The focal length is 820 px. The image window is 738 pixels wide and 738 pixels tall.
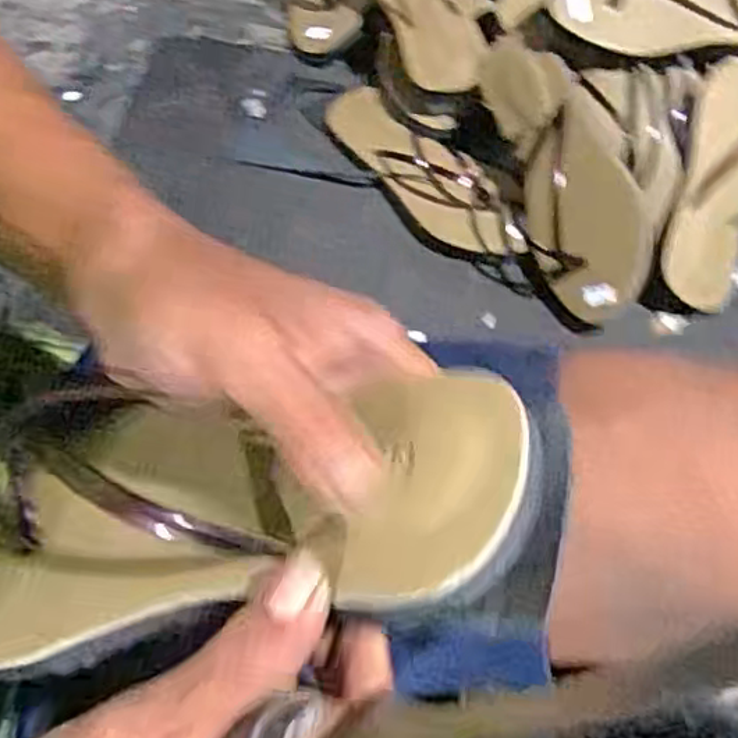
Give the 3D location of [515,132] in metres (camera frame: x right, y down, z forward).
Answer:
(0.129, -0.208, 0.676)

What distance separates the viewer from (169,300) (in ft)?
0.836

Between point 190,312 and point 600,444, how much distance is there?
160 millimetres

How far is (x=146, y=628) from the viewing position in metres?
0.268

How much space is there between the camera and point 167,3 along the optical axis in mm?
842

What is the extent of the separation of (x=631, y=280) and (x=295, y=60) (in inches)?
15.59

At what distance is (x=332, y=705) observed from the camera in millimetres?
207

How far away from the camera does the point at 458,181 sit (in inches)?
26.80

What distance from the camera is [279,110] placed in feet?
2.517

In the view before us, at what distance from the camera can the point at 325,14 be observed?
777mm

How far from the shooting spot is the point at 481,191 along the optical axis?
68.8cm

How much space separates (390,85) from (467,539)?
0.612m

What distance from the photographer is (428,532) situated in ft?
0.717

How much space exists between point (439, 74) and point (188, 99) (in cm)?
25.5

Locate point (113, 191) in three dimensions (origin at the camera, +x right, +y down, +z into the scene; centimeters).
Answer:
(-9.0, -6.6, 29.5)

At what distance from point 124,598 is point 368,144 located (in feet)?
1.767

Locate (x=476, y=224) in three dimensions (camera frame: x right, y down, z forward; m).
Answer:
(0.096, -0.130, 0.695)
